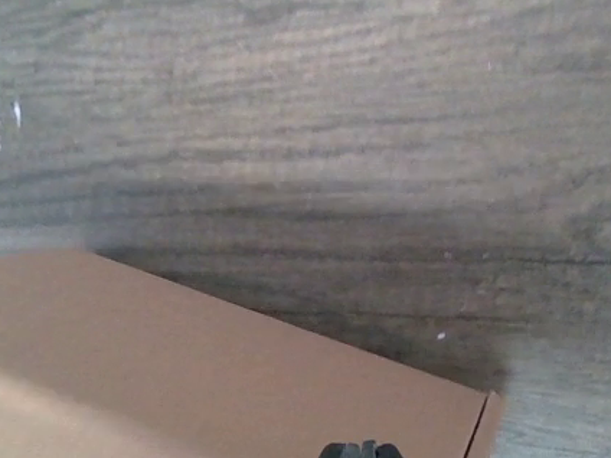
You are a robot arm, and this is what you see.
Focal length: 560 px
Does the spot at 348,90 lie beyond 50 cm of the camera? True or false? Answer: False
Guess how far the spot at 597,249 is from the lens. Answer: The camera is 17 cm from the spot at 597,249.
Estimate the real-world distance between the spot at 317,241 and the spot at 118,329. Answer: Estimated: 8 cm.
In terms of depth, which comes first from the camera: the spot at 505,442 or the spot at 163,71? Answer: That's the spot at 505,442.
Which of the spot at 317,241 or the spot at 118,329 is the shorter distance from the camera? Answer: That would be the spot at 118,329.
